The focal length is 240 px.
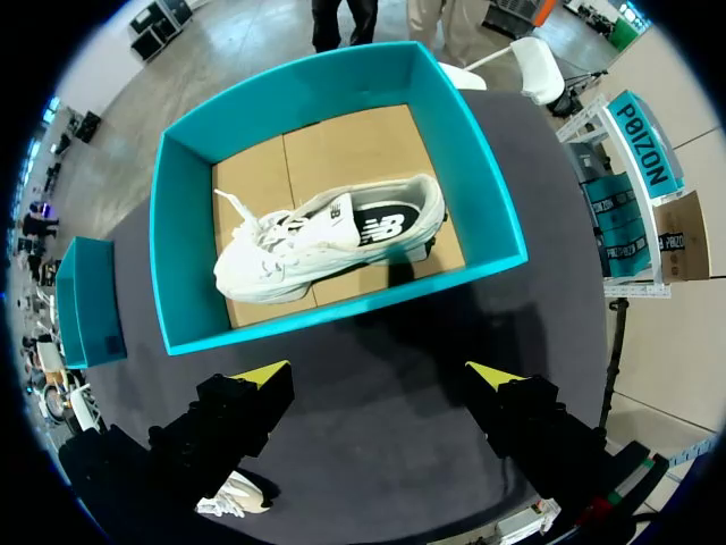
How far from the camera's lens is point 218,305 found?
29.0 centimetres

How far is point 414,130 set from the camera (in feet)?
1.04

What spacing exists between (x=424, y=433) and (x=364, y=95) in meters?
0.52

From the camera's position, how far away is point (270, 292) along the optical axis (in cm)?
25.1

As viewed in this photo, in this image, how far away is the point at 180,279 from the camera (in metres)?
0.22

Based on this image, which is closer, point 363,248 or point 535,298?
point 363,248

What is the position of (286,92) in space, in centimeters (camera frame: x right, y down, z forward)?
(-12.3, -24.9, 22.8)

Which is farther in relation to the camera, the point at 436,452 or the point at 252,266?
the point at 436,452

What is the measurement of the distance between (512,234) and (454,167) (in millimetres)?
122

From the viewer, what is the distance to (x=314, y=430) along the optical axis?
0.31 meters

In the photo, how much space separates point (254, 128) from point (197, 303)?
267 mm

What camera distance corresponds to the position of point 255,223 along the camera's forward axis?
21.5cm

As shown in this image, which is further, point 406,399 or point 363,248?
point 406,399

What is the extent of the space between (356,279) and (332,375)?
13.8 centimetres

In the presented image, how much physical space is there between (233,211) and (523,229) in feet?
1.50

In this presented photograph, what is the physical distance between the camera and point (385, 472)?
0.31 m

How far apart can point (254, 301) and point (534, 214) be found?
0.44 metres

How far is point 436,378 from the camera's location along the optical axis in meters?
0.31

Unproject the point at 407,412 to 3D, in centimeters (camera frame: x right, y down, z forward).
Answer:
(4.3, 19.6, 31.2)

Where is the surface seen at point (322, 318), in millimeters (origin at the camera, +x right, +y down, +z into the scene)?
(-42, 29, 176)

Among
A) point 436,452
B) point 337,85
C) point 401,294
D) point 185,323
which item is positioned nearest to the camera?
point 401,294

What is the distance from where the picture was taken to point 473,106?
329 millimetres

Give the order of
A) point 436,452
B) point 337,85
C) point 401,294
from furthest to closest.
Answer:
point 436,452, point 337,85, point 401,294
